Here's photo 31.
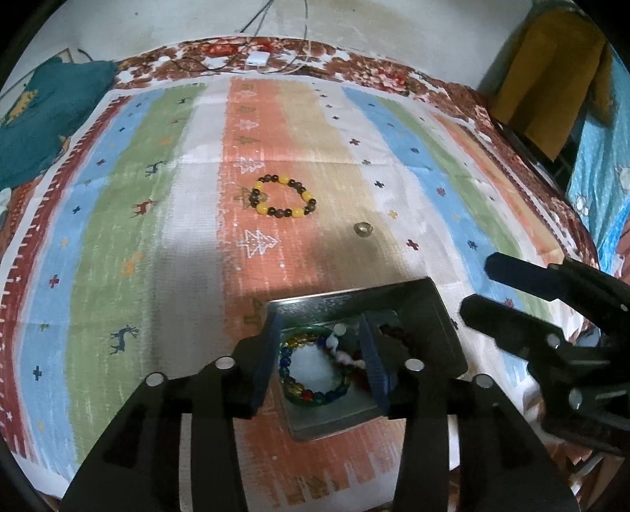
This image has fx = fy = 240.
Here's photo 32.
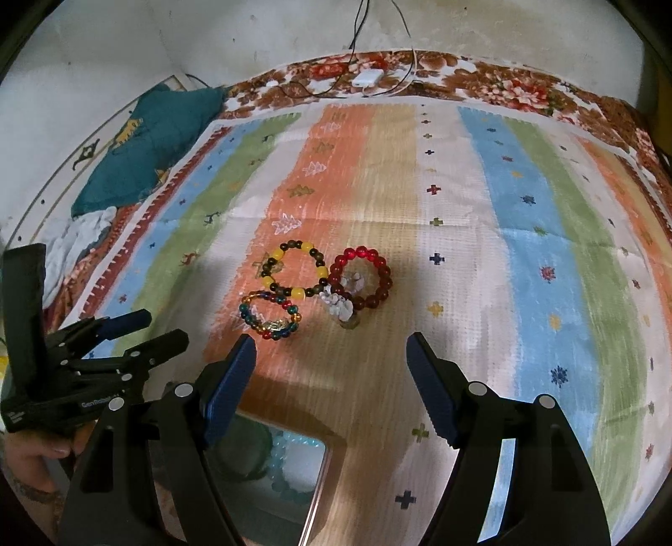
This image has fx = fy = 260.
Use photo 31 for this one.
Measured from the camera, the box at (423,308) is 0.200 meters away.
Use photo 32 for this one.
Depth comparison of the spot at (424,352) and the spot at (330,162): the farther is the spot at (330,162).
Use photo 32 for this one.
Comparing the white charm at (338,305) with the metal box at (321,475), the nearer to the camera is the metal box.
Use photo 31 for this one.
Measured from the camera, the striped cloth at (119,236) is 0.210 meters away.
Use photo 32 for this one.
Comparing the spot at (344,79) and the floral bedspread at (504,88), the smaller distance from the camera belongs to the floral bedspread at (504,88).
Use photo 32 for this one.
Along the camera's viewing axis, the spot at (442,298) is 0.238 meters out.
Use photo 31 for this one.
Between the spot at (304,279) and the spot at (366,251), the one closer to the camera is the spot at (304,279).
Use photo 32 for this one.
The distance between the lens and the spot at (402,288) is 0.254 meters.
